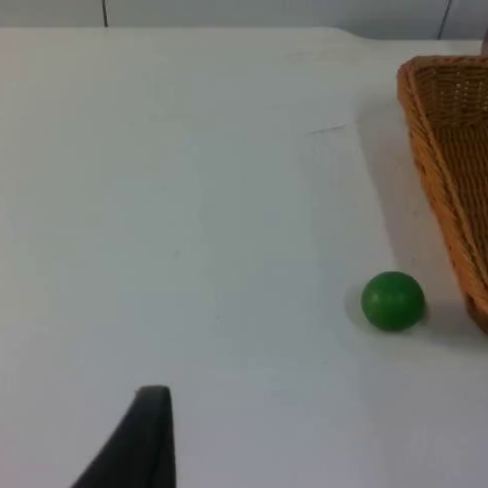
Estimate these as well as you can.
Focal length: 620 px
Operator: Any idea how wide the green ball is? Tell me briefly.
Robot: 44 mm, roughly.
